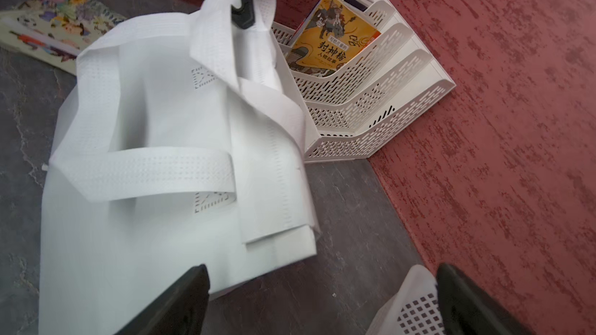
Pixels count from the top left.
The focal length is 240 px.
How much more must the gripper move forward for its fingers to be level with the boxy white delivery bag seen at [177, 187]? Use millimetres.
Close to 51 mm.

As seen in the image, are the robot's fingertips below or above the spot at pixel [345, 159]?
In the image, the robot's fingertips are below the spot at pixel [345, 159].

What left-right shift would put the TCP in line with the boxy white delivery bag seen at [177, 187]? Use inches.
From here, 3.2 in left.

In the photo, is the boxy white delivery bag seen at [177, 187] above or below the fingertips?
The boxy white delivery bag seen at [177, 187] appears above the fingertips in the photo.

